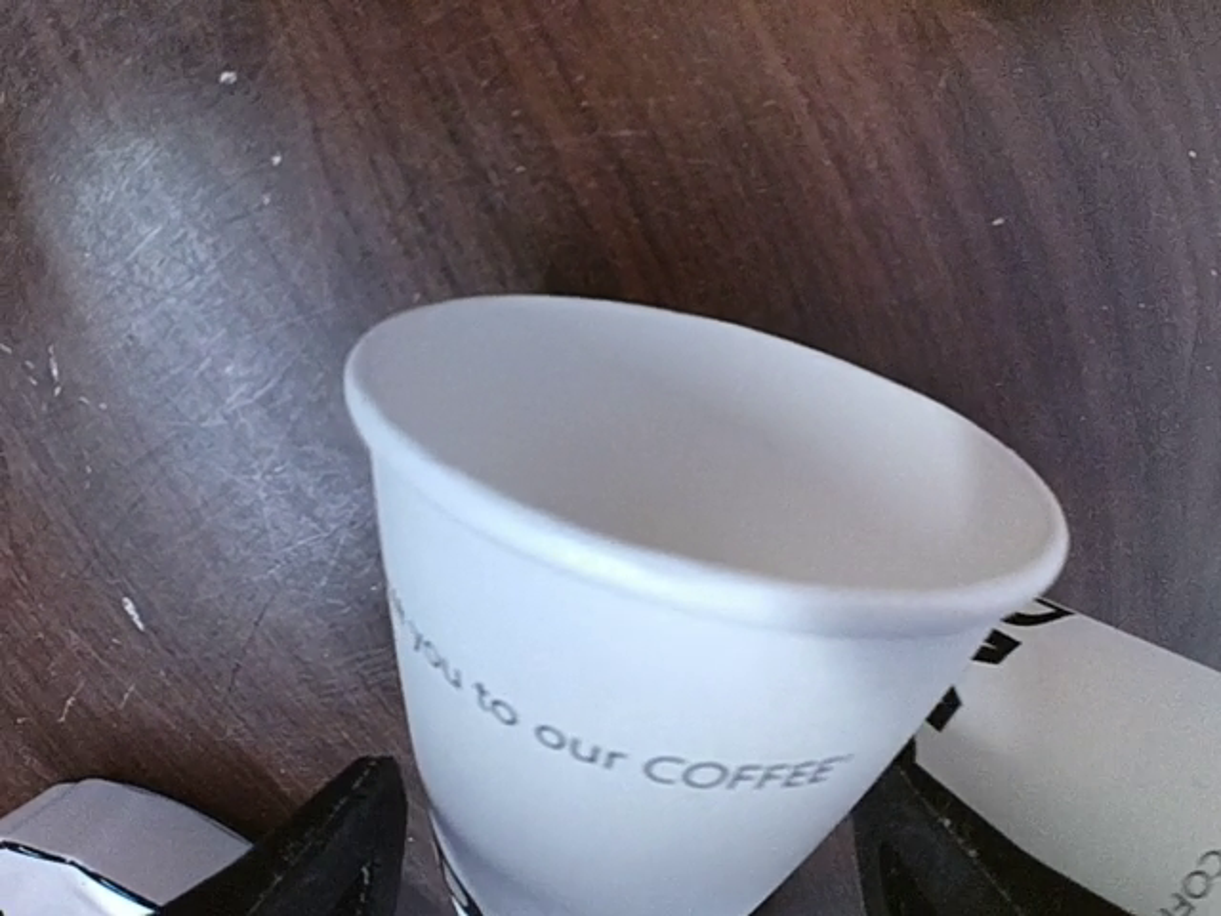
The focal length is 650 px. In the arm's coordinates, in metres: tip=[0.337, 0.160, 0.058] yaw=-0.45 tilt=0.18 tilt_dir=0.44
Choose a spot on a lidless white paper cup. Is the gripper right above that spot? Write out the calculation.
Lidless white paper cup: pixel (668, 628)
Going straight down, the gripper lands at: (603, 641)
Gap right in the image ≈ -0.001 m
Gap up in the image ≈ 0.053 m
Image right, in the arm's axes = (cos(yaw), sin(yaw)) = (cos(-0.45), sin(-0.45)) = (0.900, -0.435)
Image up, in the arm's axes = (-sin(yaw), cos(yaw)) = (0.435, 0.900)
Move = gap right * image right + gap up * image up = -0.001 * (0.900, -0.435) + 0.053 * (0.435, 0.900) = (0.022, 0.048) m
Target = tip + move = (0.337, 0.160) + (0.022, 0.048) = (0.359, 0.208) m
Distance to move = sqrt(0.022^2 + 0.048^2) = 0.053 m
Lined up (within 0.02 m)? 0.053 >= 0.02, so no
